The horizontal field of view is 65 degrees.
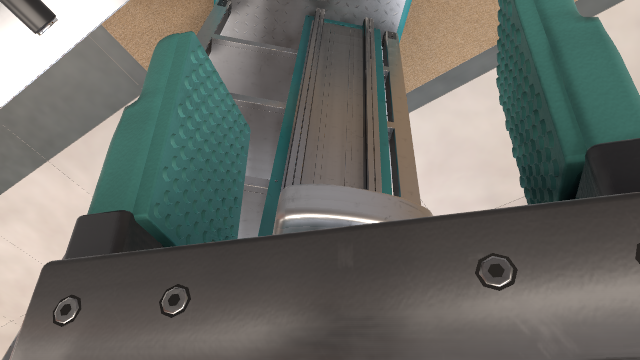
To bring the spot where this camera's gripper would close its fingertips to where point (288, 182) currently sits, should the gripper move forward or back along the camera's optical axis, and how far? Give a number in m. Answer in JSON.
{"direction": "forward", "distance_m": 0.707}

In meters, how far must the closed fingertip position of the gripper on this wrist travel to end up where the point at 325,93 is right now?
1.021

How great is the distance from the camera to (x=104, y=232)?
89mm

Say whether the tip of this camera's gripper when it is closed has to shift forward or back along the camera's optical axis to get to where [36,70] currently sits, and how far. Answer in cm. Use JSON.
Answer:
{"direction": "forward", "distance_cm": 58.4}

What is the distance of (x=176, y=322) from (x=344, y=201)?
1.460 ft

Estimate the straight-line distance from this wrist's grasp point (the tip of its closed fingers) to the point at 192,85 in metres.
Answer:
0.041

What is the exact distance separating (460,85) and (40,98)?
1.526 metres

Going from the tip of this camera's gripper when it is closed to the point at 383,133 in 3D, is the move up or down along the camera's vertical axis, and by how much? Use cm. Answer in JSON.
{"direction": "up", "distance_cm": 6.6}

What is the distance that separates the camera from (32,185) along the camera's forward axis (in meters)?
2.162

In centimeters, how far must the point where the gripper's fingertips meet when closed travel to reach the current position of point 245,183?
75.5

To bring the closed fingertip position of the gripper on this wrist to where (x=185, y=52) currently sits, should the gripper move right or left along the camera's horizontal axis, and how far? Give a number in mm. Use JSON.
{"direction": "left", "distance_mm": 39}

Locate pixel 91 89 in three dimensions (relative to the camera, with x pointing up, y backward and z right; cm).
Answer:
(32.9, -183.7, -83.0)

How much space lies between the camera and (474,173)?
1.972 m

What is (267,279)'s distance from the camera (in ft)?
0.226

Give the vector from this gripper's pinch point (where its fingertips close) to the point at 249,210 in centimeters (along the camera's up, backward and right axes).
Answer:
(-8.5, -77.7, -13.5)

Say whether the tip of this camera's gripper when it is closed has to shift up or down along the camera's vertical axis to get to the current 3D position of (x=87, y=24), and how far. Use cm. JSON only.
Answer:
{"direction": "up", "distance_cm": 17.3}

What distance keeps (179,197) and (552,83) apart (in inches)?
2.86

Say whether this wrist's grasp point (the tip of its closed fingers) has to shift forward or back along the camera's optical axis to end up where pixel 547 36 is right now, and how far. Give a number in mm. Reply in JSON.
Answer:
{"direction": "back", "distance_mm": 38}

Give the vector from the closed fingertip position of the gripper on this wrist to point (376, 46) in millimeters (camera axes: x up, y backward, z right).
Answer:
(332, -1243, 145)

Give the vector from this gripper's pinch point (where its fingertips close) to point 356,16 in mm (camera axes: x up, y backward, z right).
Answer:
(440, -1328, 97)
